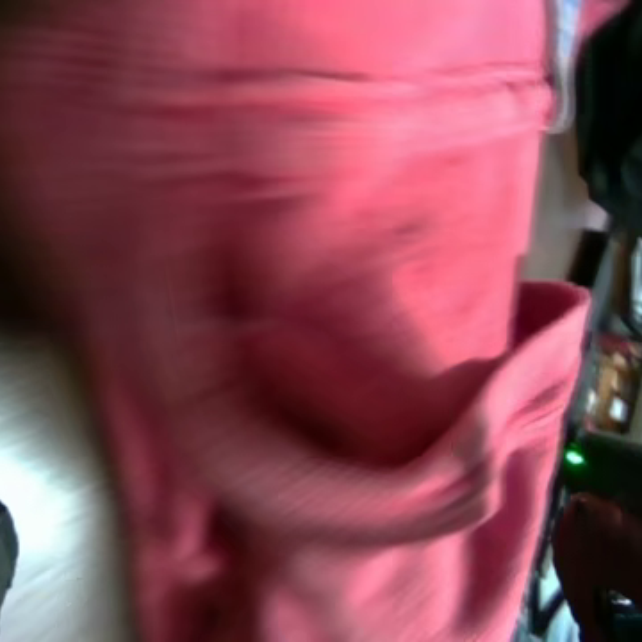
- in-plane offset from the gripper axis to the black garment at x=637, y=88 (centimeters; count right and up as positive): (22, 5)
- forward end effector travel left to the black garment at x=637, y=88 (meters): 0.32
